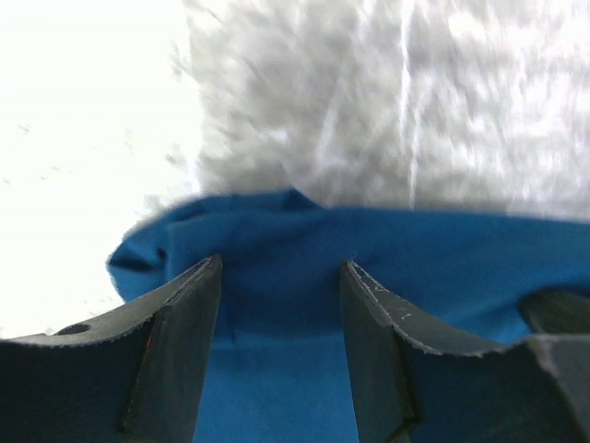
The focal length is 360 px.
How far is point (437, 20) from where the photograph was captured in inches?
6.33

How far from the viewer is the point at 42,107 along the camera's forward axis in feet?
0.453

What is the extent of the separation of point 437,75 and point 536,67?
56 millimetres

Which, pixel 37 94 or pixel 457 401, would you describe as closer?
pixel 457 401

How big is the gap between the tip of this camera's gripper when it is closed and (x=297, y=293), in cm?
2.5

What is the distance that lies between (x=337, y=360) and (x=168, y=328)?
0.120 metres

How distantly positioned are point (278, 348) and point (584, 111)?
0.683 feet

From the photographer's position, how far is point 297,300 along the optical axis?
0.169 meters

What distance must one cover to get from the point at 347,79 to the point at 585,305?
128mm

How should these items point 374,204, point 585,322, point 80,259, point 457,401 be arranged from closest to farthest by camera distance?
point 457,401
point 585,322
point 80,259
point 374,204

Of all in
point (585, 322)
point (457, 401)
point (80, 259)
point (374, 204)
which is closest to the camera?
point (457, 401)

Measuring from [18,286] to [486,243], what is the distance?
0.723ft

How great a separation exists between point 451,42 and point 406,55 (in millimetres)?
23

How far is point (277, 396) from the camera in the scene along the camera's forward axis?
0.186 metres

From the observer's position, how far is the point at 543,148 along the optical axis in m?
0.198

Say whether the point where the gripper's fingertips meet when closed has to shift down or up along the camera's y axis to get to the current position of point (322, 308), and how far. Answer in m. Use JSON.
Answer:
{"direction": "down", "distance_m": 0.023}

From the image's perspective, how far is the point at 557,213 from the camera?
0.709ft

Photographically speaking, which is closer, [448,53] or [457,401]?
[457,401]

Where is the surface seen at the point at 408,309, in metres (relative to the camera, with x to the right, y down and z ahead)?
(0.029, 0.022, 0.092)

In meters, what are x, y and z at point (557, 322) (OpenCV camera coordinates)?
(0.098, 0.037, 0.133)

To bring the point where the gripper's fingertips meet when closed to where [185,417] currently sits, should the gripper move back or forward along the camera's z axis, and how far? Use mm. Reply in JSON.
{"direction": "back", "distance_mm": 44}

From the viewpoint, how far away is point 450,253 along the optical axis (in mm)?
176

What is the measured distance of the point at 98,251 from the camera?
162 millimetres

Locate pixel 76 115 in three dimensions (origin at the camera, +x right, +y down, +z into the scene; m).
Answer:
(-0.086, -0.043, 0.142)

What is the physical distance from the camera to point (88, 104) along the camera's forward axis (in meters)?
0.141

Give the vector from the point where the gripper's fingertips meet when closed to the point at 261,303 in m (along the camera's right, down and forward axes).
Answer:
(-0.009, 0.019, 0.018)

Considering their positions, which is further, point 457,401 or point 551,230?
point 551,230
